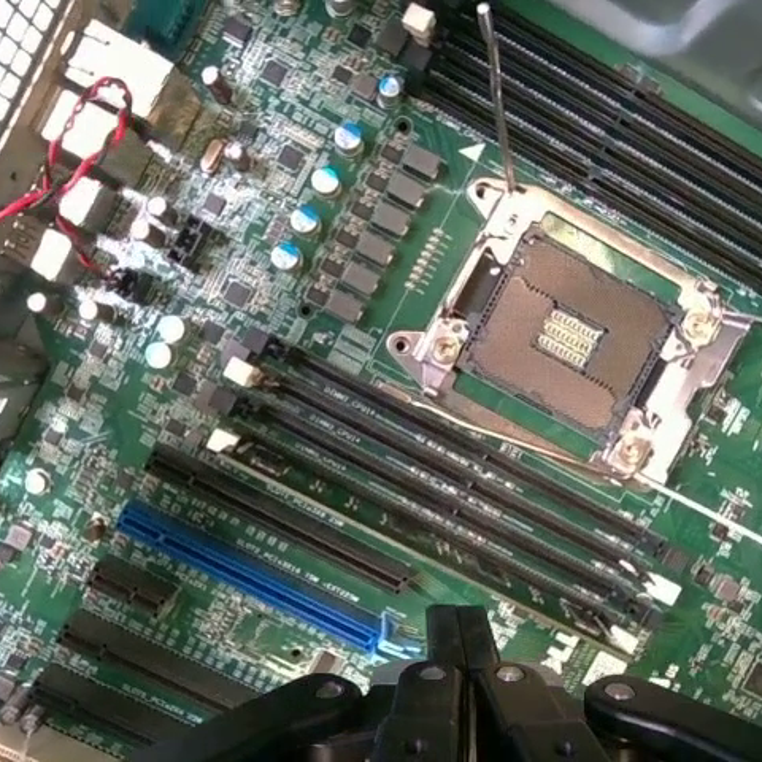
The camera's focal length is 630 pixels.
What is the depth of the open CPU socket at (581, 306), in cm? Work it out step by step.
Physical span: about 6.5 cm
Edge pixels: (529, 404), (622, 232)
Span in the image = sqrt((622 - 529)^2 + (404 - 232)^2) = 196 px
Distance = focal length * physical span / span in the image = 630 * 6.5 / 196 = 20.9 cm
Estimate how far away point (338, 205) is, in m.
0.203
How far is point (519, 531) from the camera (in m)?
0.211
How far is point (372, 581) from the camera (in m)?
0.202
